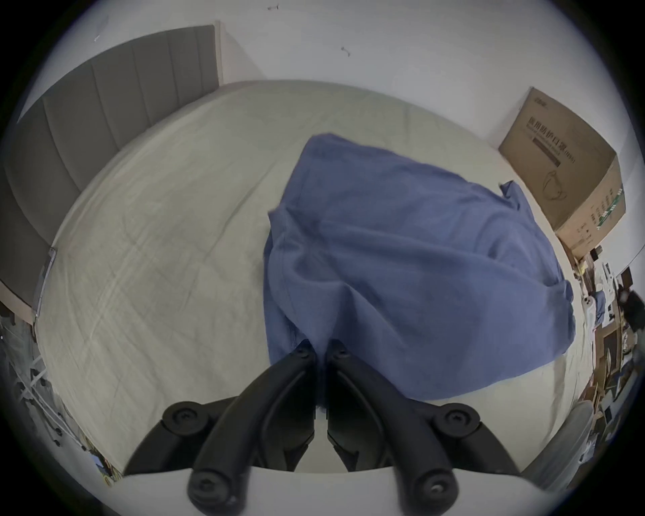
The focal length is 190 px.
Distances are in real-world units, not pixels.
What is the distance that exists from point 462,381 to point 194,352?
0.228 metres

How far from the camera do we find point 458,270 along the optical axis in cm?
16.7

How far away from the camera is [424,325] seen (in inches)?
5.61

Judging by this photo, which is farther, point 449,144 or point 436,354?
point 449,144

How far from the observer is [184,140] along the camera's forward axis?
0.834 ft

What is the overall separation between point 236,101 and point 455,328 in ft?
2.168

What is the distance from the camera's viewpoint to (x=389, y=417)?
0.045 m

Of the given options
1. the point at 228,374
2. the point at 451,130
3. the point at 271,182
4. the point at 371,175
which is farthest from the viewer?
the point at 451,130

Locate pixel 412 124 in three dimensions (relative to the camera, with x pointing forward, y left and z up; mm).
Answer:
(396, -242, 364)

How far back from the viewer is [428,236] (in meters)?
0.187

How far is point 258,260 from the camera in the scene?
0.153 metres

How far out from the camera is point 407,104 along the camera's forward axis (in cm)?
56.2

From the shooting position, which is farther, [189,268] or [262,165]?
[262,165]

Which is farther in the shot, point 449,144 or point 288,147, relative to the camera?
point 449,144

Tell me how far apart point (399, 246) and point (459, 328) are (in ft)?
0.330

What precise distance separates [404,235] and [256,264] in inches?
5.65

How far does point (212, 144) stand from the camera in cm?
24.4

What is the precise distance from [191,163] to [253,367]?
0.280m

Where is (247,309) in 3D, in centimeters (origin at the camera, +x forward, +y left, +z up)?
(13.3, 5.6, -3.8)

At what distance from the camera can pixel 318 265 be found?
0.153m

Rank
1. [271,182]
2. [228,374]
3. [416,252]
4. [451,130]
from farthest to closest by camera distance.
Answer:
[451,130] > [271,182] > [416,252] > [228,374]

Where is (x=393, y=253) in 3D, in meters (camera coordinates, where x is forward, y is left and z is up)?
(0.168, -0.065, 0.005)

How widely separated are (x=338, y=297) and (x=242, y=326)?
7.4cm
